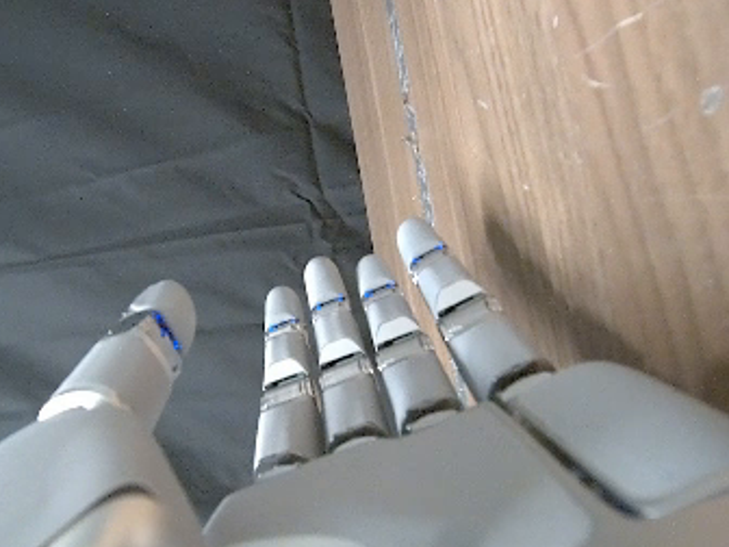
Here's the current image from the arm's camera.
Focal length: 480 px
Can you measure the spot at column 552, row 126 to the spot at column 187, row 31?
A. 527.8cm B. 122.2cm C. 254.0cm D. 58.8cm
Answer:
D
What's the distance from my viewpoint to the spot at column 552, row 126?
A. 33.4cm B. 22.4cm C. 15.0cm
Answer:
C
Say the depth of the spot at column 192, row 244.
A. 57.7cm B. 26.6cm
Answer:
A
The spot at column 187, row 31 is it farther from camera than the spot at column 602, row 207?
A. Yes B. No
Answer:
A
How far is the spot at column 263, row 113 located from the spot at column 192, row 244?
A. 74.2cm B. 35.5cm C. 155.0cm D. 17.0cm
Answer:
D
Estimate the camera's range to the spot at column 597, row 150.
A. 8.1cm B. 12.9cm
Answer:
B
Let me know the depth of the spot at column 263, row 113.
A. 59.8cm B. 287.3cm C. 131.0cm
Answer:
A
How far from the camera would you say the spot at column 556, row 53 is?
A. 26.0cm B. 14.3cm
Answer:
B
